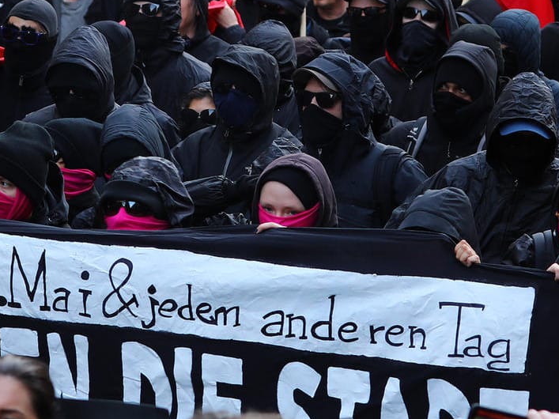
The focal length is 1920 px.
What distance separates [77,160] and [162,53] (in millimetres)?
1937

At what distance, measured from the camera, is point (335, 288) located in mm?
5242

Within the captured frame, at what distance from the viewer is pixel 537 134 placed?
6837 mm

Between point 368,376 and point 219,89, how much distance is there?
2.66 m

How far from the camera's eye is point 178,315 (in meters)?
5.31

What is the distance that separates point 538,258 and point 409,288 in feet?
3.74

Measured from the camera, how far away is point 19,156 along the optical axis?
249 inches

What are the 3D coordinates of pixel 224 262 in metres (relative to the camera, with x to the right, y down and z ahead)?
(-0.15, 0.15, 5.31)

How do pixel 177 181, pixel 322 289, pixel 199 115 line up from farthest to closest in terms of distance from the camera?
pixel 199 115, pixel 177 181, pixel 322 289

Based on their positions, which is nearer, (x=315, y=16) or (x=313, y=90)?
(x=313, y=90)

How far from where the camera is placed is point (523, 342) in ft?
16.6

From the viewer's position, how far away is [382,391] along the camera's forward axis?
5163mm

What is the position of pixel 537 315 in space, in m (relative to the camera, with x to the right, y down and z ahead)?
(0.68, 0.28, 5.06)

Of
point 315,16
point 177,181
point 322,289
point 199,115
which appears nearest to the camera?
point 322,289

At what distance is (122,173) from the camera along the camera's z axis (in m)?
6.31

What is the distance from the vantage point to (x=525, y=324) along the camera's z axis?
16.6ft

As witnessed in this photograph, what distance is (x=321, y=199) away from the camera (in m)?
6.11

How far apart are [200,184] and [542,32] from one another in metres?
3.32

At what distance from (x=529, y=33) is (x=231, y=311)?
427cm

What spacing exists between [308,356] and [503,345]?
0.54 metres

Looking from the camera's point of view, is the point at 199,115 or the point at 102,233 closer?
the point at 102,233

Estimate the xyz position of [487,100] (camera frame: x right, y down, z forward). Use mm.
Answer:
(849, -444, 7849)

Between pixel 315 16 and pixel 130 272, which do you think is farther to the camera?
pixel 315 16
